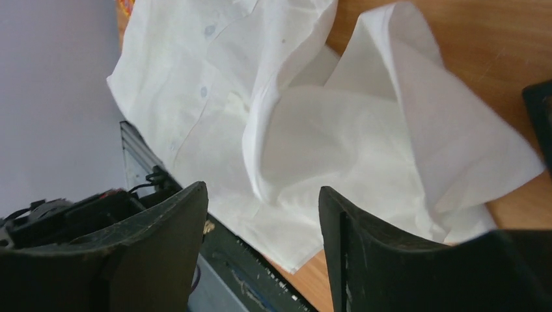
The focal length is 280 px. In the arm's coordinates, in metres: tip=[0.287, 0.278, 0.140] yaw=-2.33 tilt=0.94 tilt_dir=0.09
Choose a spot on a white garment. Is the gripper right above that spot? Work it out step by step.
White garment: at (384, 132)
Spot straight below the gripper: (344, 155)
Gap right in the image ≈ 0.021 m
Gap up in the image ≈ 0.017 m
Image right, in the arm's axes = (cos(yaw), sin(yaw)) = (cos(-2.33), sin(-2.33)) = (-0.688, -0.725)
Image up, in the arm's axes = (-sin(yaw), cos(yaw)) = (0.725, -0.688)
Move = gap right × image right + gap up × image up = 0.021 × (-0.688, -0.725) + 0.017 × (0.725, -0.688) = (-0.002, -0.027) m
Goal = tip + move = (0.287, 0.278) + (-0.002, -0.027) = (0.285, 0.251) m
Length of the move = √((-0.002)² + (-0.027)²) = 0.027 m
Lined up (within 0.02 m)? 0.027 ≥ 0.02, so no
